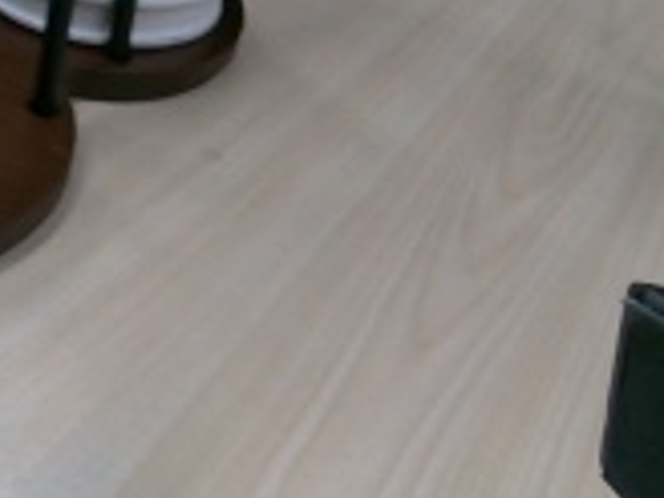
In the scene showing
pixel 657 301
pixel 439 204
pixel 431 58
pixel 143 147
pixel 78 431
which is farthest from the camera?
pixel 431 58

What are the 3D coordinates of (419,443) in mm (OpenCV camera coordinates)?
(20, 46, 213)

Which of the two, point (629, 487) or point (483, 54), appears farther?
point (483, 54)

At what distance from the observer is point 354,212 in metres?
0.266

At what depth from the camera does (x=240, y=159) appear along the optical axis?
26.3 centimetres

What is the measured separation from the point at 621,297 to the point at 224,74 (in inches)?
5.65

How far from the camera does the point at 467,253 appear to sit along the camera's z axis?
27.2 cm

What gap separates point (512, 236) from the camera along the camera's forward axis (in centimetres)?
28.7

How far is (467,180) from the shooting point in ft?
0.985

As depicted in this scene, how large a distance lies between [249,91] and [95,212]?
85 millimetres

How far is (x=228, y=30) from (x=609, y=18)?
22.3 cm

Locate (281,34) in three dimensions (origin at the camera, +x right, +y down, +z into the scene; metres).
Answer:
(-0.020, -0.078, 0.323)

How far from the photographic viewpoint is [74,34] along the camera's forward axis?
253 mm

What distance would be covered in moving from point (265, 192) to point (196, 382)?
0.247 ft

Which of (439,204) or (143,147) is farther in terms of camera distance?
(439,204)

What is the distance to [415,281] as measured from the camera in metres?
0.254

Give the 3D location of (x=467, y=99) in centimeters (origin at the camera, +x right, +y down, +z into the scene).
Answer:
(4.8, -5.5, 33.8)

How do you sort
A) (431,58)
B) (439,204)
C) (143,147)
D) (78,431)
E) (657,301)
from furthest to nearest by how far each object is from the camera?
1. (431,58)
2. (439,204)
3. (143,147)
4. (78,431)
5. (657,301)

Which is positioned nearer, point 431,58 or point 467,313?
point 467,313

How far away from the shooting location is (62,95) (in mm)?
227

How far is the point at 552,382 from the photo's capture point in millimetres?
246

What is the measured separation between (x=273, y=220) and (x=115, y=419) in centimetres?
8.4

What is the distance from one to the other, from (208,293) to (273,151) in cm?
6.7
